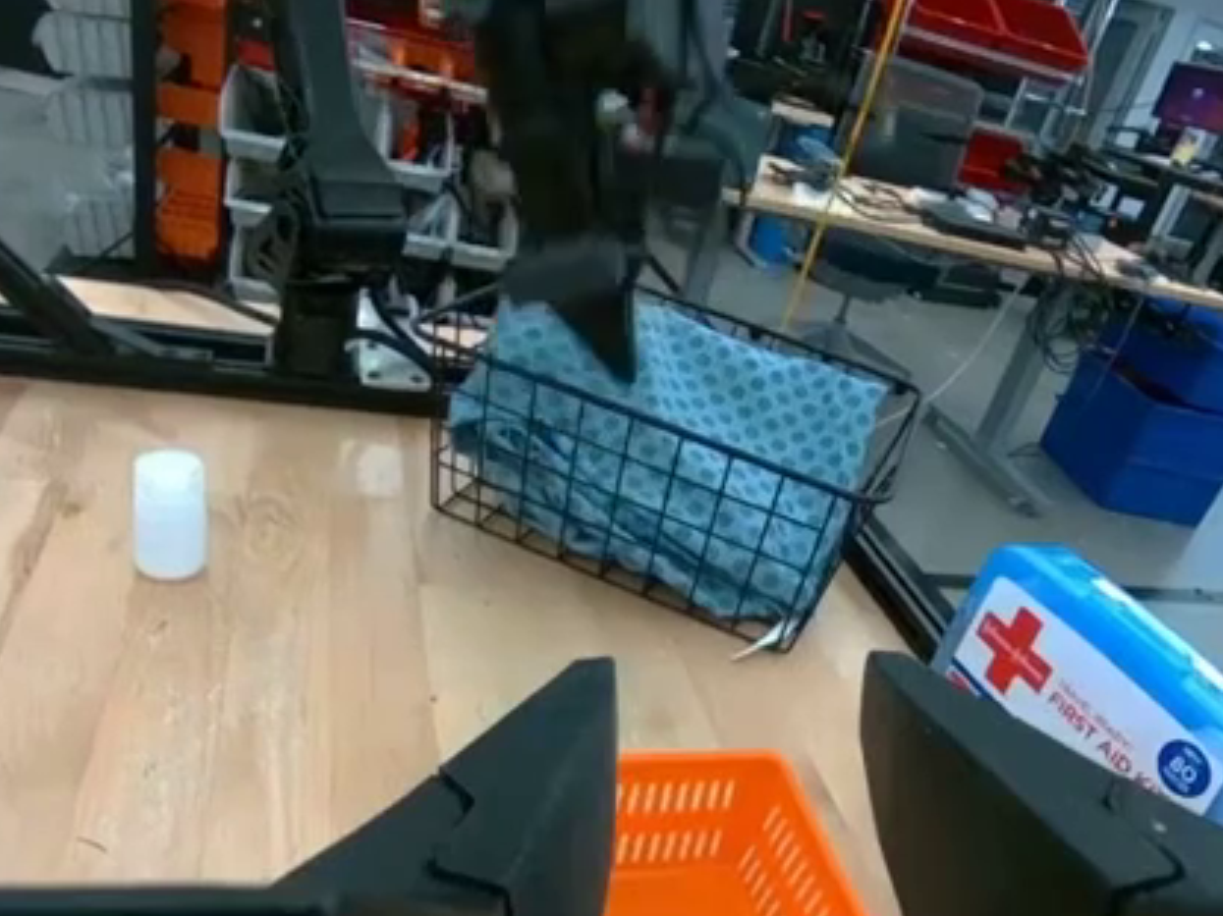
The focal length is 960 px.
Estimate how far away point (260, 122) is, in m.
2.173
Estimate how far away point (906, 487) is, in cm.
297.3
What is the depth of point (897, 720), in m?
0.093
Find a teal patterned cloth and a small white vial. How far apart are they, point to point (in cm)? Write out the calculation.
Teal patterned cloth: at (649, 499), depth ≈ 54.6 cm
Small white vial: at (172, 475), depth ≈ 46.5 cm
Offset in the image plane ≈ 23.4 cm
Depth offset = 54.6 − 46.5 = 8.1 cm
Total distance = √(offset in the image plane² + depth offset²) = √(23.4² + 8.1²) = 24.8 cm
